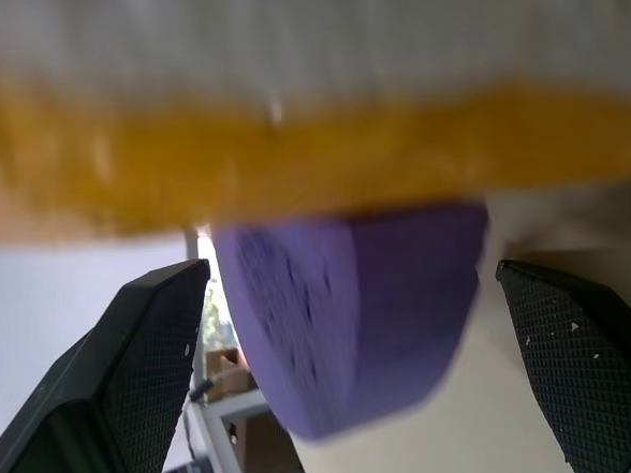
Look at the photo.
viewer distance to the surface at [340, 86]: 6.1 centimetres.
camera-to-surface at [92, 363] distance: 6.0 centimetres.
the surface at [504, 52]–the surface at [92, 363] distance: 7.5 centimetres.
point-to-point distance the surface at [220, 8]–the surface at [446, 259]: 5.6 centimetres.
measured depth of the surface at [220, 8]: 6.1 centimetres.
